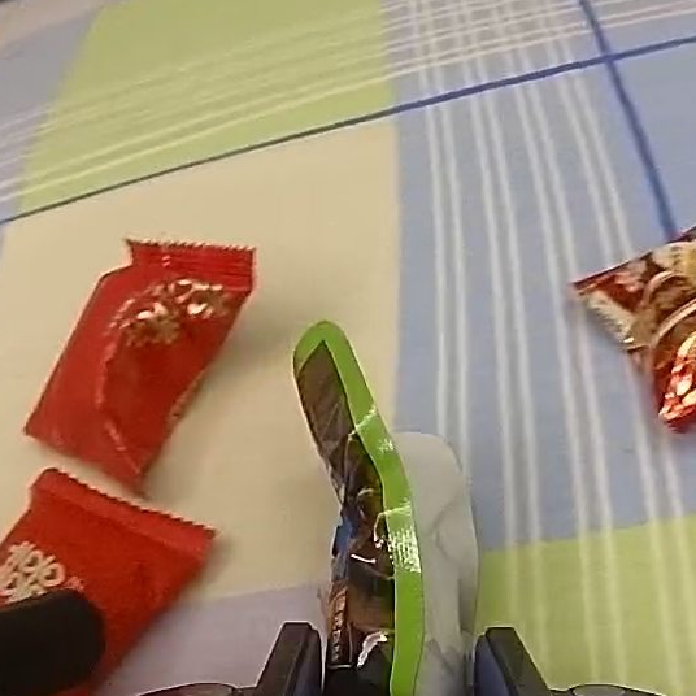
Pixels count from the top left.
The way the green-edged snack packet at 374,595 must go, vertically in the frame, to land at the red candy packet at 157,320 is up.
Horizontal move in the image needed to bring the red candy packet at 157,320 to the green-edged snack packet at 374,595: right.
In distance from the camera, the red candy packet at 157,320 compared with the green-edged snack packet at 374,595 is farther.
